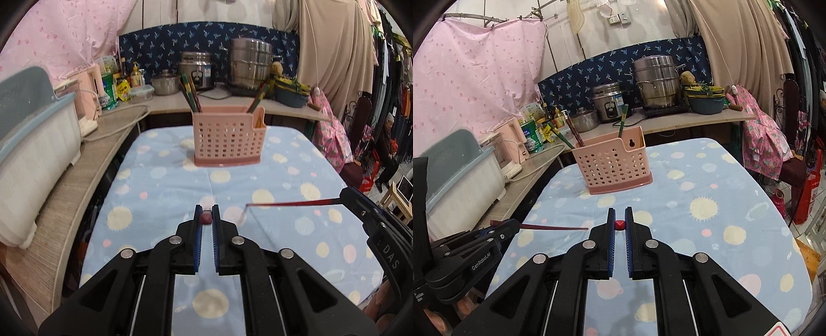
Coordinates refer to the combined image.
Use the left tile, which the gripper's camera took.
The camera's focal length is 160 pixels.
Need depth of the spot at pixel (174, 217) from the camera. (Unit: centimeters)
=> 30.2cm
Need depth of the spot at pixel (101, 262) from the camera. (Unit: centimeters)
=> 20.9cm
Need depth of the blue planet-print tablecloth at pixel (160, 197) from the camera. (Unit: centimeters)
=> 34.0cm
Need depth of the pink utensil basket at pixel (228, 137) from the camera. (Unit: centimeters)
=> 37.2cm
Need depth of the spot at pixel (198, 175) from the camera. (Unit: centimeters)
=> 39.5cm
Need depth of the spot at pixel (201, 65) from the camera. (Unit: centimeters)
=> 81.2cm
